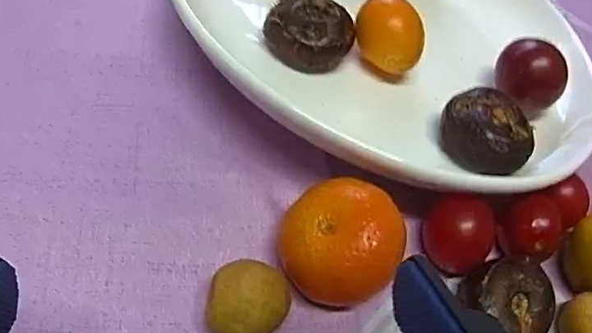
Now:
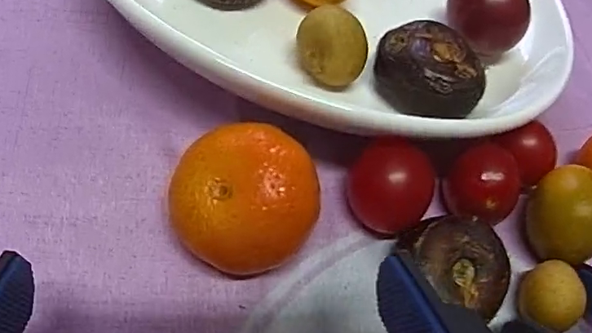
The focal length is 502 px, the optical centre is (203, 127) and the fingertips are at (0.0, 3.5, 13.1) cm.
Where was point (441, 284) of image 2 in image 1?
[503, 315]
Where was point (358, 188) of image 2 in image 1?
[432, 235]
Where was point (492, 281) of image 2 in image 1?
[542, 311]
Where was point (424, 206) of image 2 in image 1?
[487, 249]
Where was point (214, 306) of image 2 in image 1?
out of view
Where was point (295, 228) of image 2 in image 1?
[384, 270]
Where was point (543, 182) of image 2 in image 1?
[579, 225]
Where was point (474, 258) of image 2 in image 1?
[528, 292]
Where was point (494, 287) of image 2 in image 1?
[543, 316]
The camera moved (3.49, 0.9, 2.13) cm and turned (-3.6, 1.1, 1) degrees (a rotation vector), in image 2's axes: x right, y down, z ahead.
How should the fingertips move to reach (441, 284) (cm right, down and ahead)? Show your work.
Same point in image 1: (503, 315)
Lens distortion: too large to triangulate
Depth ≈ 13.2 cm
Right of the camera ≈ 7.1 cm
Down from the camera ≈ 4.7 cm
Offset = (right, down, depth) - fingertips = (7.1, 4.7, 13.2) - (0.0, 3.5, 13.1) = (7.1, 1.2, 0.1) cm
Between the fingers? no
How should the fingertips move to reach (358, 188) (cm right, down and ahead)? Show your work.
Same point in image 1: (432, 235)
Lens distortion: too large to triangulate
Depth ≈ 15.3 cm
Right of the camera ≈ 4.9 cm
Down from the camera ≈ 1.9 cm
Offset = (right, down, depth) - fingertips = (4.9, 1.9, 15.3) - (0.0, 3.5, 13.1) = (4.9, -1.6, 2.2) cm
Between the fingers? no
